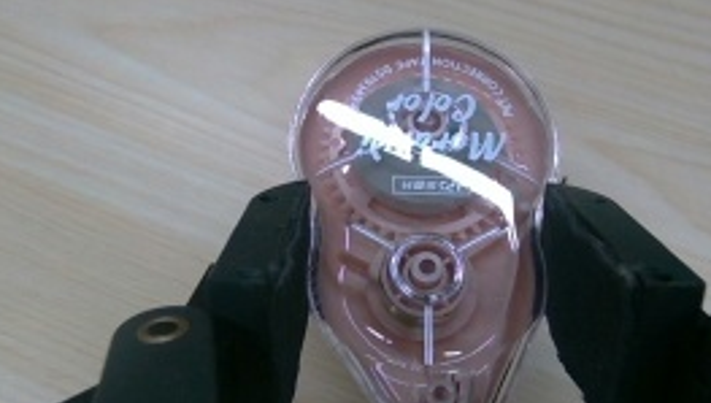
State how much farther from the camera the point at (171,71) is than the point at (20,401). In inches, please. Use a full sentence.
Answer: The difference in camera distance, the point at (171,71) minus the point at (20,401), is 1.8 inches.
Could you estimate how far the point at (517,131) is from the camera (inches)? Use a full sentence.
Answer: Along the camera's viewing axis, the point at (517,131) is 3.6 inches out.
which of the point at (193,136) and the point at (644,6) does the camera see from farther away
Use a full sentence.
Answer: Out of the point at (193,136) and the point at (644,6), the one further from the camera is the point at (644,6).
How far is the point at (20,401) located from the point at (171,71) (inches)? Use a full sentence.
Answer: Going straight from the point at (20,401) to the point at (171,71) covers 3.8 inches.
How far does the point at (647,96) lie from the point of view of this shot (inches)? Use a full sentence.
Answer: From where the picture was taken, the point at (647,96) is about 6.9 inches away.
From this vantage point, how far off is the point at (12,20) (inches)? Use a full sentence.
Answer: In camera coordinates, the point at (12,20) has a depth of 7.4 inches.
